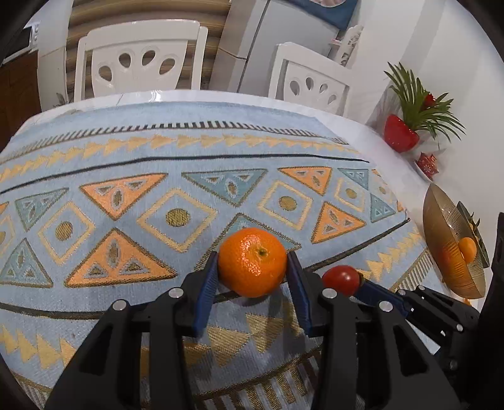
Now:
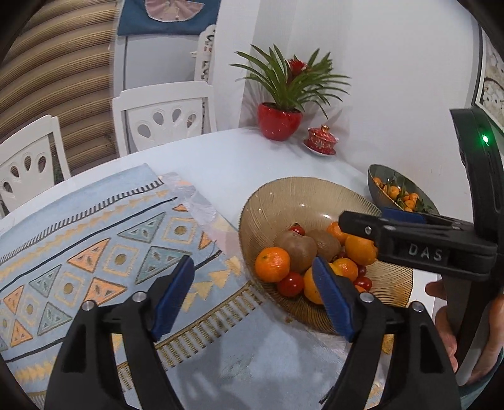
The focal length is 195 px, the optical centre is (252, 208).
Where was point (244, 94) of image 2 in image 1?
[380, 99]
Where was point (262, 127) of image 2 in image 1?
[387, 134]
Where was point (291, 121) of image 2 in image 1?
[412, 140]
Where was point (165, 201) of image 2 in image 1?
[363, 160]
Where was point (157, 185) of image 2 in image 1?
[344, 143]
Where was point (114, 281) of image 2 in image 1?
[352, 214]
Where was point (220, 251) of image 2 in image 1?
[409, 219]
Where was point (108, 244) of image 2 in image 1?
[332, 173]
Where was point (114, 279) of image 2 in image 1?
[351, 211]
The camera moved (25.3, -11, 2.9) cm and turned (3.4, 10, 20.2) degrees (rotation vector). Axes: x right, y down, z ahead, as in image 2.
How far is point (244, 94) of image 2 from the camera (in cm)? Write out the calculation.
Match in image 1: (380, 99)
Lens distortion: too large to triangulate
Estimated depth ≈ 61.0 cm
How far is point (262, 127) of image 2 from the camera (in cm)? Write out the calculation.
Match in image 1: (387, 134)
Lens distortion: too large to triangulate
Estimated depth ≈ 62.4 cm
